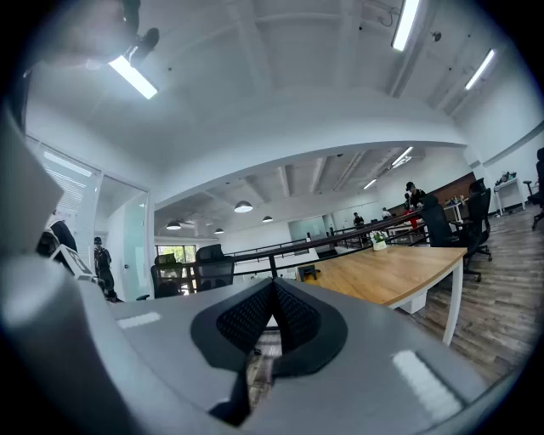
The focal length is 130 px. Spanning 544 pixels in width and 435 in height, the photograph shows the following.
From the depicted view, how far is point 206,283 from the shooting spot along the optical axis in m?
1.274

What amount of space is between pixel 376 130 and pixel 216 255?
3041 mm

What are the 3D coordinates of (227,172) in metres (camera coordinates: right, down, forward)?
(-0.713, -0.665, 1.865)

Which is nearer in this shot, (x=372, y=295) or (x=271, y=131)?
(x=372, y=295)

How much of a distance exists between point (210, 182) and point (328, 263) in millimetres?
2029

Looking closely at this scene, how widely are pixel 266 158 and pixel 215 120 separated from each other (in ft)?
4.645

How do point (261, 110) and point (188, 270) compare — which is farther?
point (261, 110)

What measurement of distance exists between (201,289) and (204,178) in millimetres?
1638

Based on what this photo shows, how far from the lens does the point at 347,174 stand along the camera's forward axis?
15.900 ft

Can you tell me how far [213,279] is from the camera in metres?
1.273

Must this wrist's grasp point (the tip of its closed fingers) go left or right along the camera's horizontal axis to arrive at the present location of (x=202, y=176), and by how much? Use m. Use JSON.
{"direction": "left", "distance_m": 1.181}

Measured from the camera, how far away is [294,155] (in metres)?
1.727

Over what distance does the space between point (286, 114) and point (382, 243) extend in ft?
7.624

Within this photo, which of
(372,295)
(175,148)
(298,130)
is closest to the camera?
(372,295)

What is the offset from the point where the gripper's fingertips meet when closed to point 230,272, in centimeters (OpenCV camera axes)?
(-45.1, 54.6, 116.6)

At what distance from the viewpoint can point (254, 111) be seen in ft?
6.298

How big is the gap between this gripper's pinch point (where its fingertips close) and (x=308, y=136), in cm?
213.3

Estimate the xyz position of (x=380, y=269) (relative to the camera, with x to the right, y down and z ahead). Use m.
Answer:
(0.682, 0.344, 0.653)

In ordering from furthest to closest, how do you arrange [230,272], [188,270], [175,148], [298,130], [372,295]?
[175,148]
[298,130]
[188,270]
[230,272]
[372,295]

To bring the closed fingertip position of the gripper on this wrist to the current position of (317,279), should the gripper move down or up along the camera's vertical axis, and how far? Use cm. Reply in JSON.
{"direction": "down", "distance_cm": 39.8}

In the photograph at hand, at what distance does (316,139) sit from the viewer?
171.2 centimetres

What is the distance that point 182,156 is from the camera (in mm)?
2076

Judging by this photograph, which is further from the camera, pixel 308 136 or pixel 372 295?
pixel 308 136

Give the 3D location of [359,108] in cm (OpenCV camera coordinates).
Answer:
(157.4, -199.3, 170.1)

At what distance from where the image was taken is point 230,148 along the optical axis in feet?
6.301

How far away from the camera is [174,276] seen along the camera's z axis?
61.33 inches

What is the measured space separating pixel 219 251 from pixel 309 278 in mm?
989
